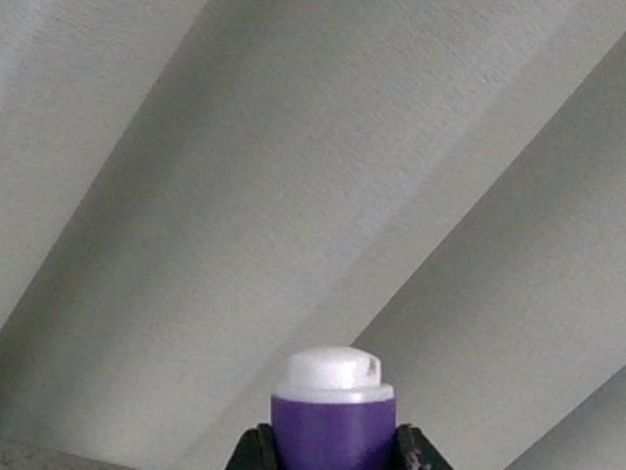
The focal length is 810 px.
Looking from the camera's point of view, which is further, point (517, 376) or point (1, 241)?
point (517, 376)

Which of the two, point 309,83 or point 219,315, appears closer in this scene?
point 309,83

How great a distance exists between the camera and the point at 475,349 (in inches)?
16.94

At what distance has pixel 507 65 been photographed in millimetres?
297

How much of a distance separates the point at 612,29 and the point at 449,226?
0.10 meters

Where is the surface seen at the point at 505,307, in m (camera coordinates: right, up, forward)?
(0.098, -0.038, 0.419)

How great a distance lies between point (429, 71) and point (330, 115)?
0.04 meters

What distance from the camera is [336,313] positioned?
1.178 feet

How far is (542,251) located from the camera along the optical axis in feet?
1.33

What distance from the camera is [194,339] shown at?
351 millimetres

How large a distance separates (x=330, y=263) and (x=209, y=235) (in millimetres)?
52

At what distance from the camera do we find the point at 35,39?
0.780 feet

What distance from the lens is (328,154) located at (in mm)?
314

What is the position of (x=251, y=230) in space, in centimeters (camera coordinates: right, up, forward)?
(-2.5, 0.1, 33.0)

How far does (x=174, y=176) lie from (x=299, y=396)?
255 millimetres

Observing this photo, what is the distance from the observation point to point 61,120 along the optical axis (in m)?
0.26

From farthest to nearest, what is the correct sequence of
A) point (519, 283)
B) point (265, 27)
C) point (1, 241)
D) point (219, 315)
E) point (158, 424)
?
point (519, 283), point (158, 424), point (219, 315), point (265, 27), point (1, 241)

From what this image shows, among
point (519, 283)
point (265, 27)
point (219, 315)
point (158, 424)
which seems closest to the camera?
point (265, 27)

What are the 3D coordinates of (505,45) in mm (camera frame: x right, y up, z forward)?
(67, 66, 293)

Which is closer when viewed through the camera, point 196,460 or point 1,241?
point 1,241

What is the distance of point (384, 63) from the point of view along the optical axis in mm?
301

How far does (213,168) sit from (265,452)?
24.9 cm

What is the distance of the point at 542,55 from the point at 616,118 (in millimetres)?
98
